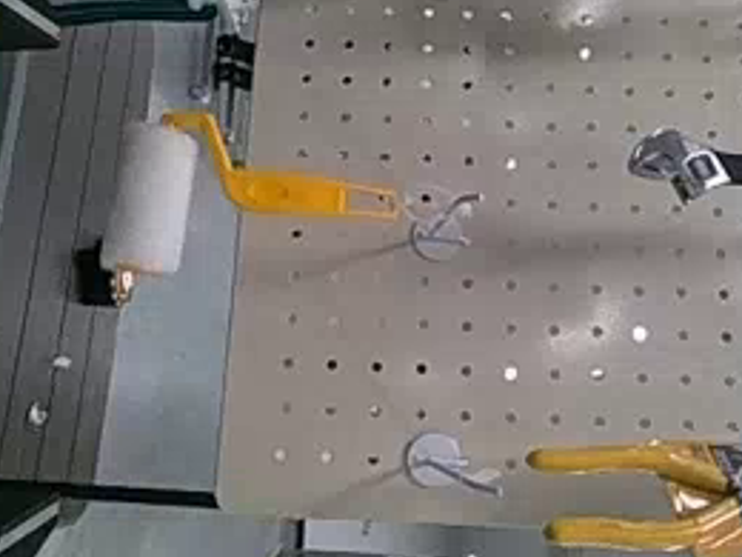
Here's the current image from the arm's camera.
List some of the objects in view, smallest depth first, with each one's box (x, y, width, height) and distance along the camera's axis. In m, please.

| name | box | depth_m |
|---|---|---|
| yellow paint roller | [100, 111, 300, 192] | 0.323 |
| metal pegboard hook | [405, 431, 97, 66] | 0.386 |
| metal pegboard hook | [408, 191, 74, 72] | 0.419 |

